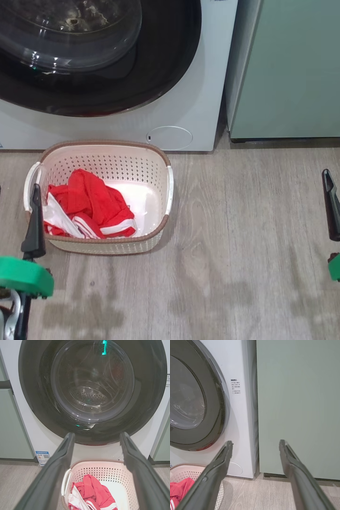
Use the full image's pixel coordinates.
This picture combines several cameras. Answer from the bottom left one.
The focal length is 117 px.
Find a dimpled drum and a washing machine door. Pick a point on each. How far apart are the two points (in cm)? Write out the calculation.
Dimpled drum: at (89, 397), depth ≈ 47.6 cm
Washing machine door: at (150, 387), depth ≈ 38.9 cm
Difference across the image ≈ 21.3 cm
Depth difference = 47.6 − 38.9 = 8.7 cm
Distance = √(difference across the image² + depth difference²) = √(21.3² + 8.7²) = 23.0 cm
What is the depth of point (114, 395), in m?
0.463
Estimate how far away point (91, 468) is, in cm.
56.7
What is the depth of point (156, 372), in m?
0.362
